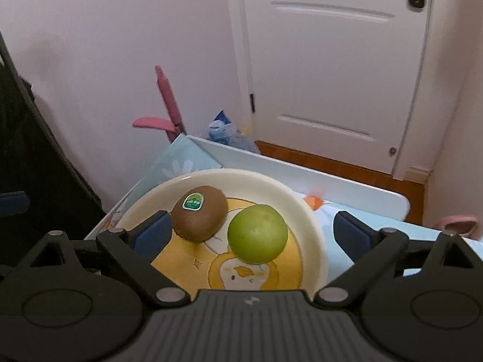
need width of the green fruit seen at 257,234 Approximately 5.3 cm.
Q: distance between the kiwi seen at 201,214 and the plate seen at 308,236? Approximately 10.0 cm.
